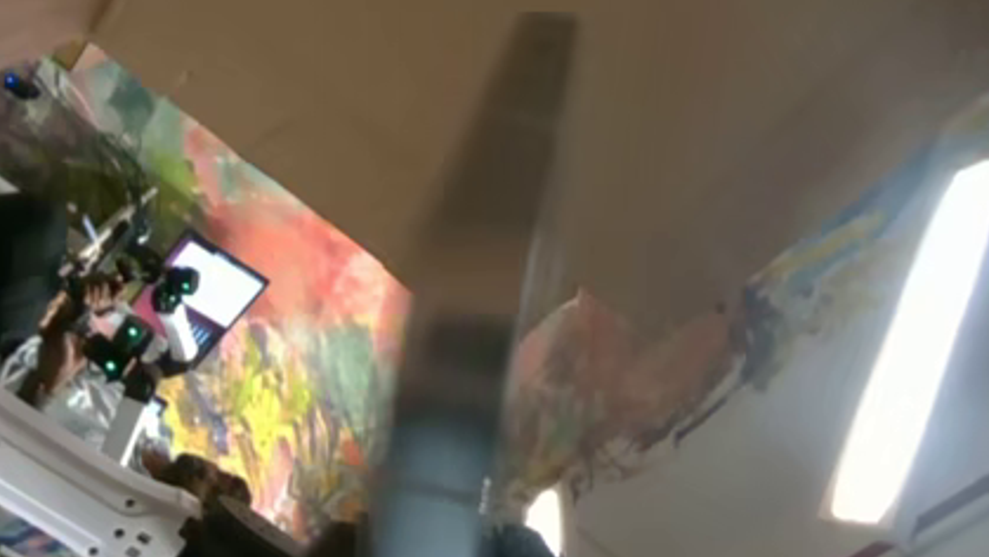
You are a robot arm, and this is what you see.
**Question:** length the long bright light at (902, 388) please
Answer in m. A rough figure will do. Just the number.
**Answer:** 1.1

